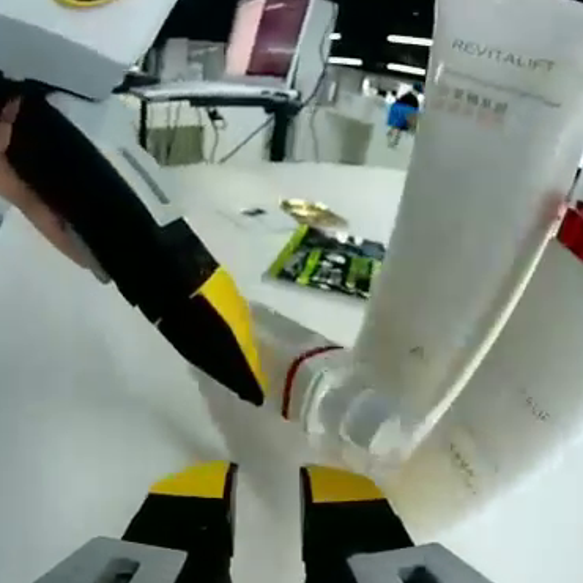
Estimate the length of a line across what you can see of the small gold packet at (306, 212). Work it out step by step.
Real span ≈ 7.6 cm
Edge pixels: (281, 206), (347, 223)
Span in the image = √((347 - 281)² + (223 - 206)²) = 68 px
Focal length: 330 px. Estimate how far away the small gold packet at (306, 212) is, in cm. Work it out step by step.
Depth = focal length × real span / span in the image = 330 × 7.6 / 68 = 36.9 cm
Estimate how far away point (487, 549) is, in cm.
9.6
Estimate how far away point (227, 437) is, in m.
0.138
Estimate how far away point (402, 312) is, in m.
0.101
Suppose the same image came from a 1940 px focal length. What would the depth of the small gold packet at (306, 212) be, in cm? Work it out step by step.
Depth = focal length × real span / span in the image = 1940 × 7.6 / 68 = 216.8 cm
